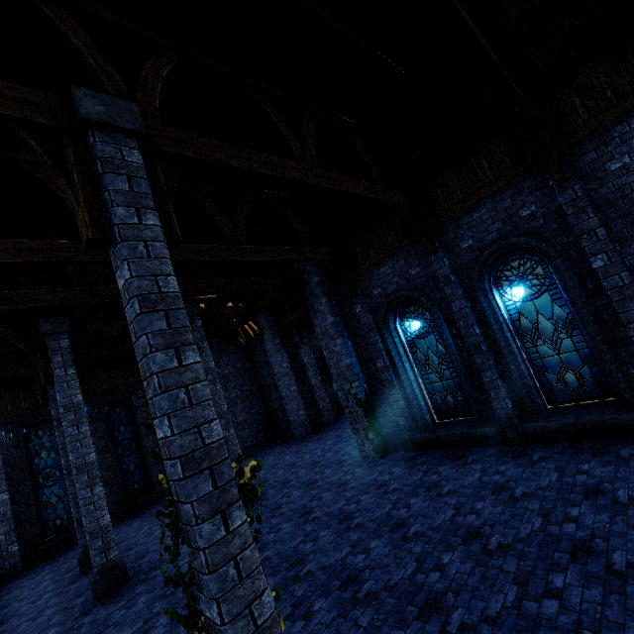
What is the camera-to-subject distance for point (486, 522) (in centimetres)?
543

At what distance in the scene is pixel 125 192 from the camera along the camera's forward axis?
3373 millimetres

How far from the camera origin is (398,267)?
9531 mm

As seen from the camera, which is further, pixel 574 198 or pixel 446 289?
pixel 446 289

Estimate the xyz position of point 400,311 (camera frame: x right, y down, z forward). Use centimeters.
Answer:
(267, -17, 1012)

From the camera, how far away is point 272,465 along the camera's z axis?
1479 centimetres

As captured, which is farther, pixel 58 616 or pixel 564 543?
pixel 58 616

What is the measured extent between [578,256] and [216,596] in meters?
8.24

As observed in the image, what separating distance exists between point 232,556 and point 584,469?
21.6 ft

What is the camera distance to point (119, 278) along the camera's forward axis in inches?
131

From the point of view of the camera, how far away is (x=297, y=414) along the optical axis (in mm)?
18562

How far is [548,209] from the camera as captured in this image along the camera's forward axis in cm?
684

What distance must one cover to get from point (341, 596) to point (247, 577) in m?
3.09

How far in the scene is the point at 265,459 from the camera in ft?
54.4

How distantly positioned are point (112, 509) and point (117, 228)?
16.7m

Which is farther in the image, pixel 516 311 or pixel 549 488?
pixel 516 311

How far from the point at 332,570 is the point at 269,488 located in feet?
20.9

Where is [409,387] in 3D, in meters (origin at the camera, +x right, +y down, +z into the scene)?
(2.82, 2.16, 9.66)

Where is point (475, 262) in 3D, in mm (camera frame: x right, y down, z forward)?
(3995, -1390, 8016)

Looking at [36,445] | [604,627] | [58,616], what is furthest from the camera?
[36,445]

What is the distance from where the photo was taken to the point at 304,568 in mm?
5996

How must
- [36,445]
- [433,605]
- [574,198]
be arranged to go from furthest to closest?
[36,445], [574,198], [433,605]

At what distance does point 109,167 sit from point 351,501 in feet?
27.7
